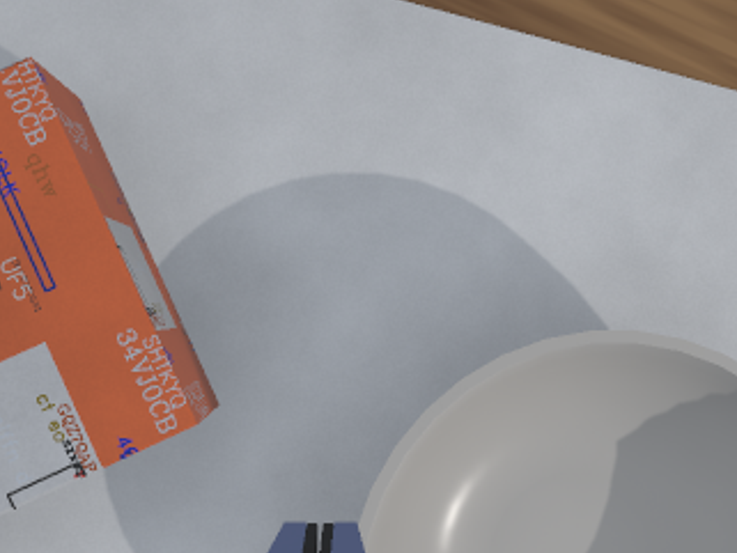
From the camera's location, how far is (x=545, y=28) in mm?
284

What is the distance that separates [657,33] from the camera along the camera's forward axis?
286 millimetres

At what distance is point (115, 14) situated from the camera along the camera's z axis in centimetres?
27.9

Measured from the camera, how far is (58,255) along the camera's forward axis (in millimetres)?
228

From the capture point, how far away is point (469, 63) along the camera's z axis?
28.2cm

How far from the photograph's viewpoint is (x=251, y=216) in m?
0.278

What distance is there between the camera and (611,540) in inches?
10.84
